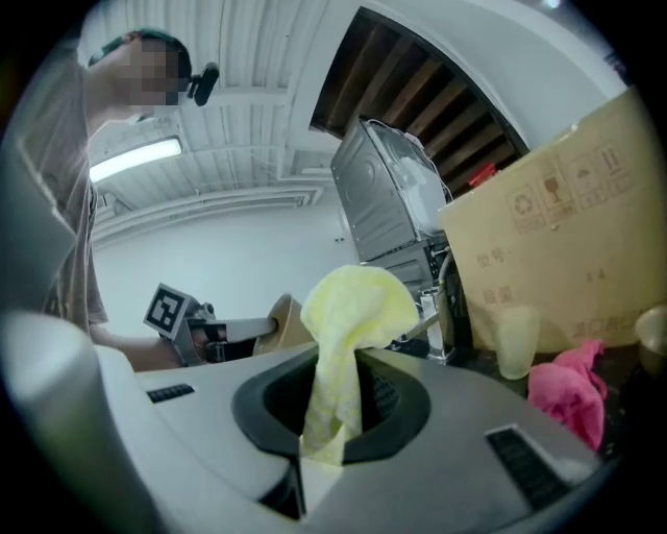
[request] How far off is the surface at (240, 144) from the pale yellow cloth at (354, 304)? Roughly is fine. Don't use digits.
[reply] Two hundred twenty-one centimetres
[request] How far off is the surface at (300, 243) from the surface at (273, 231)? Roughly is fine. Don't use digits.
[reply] Forty-six centimetres
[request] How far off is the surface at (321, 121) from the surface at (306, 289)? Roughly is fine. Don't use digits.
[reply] Two hundred fifteen centimetres
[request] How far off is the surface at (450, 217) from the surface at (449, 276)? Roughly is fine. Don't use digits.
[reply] Forty-two centimetres
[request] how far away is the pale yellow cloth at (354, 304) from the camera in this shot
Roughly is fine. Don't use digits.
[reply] Ten centimetres
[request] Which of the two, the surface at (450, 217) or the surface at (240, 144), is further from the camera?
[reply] The surface at (240, 144)
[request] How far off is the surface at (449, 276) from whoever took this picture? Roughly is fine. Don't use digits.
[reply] Fifty-eight centimetres
